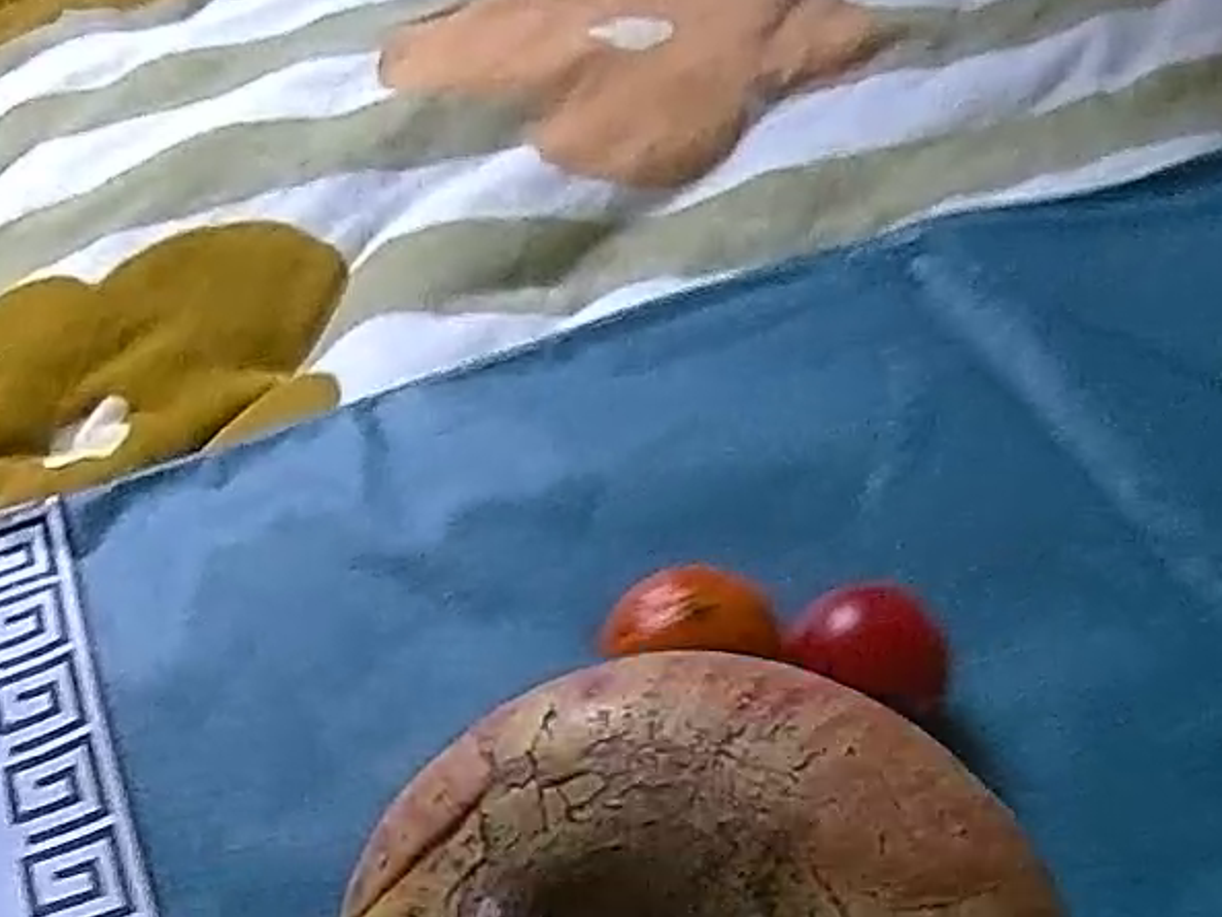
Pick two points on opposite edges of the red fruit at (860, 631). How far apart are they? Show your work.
Real size ≈ 3.0 cm
Endpoints: (806, 608), (949, 670)
Size in pixels = √((949 − 806)² + (670 − 608)²) = 156 px
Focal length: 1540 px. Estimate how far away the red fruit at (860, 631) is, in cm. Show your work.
Distance = focal length × real size ÷ size in pixels = 1540 × 3.0 ÷ 156 = 29.6 cm
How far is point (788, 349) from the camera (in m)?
0.386
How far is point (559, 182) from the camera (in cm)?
76.6
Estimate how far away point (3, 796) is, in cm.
29.7
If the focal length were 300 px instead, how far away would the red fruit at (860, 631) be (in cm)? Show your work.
Distance = focal length × real size ÷ size in pixels = 300 × 3.0 ÷ 156 = 5.8 cm
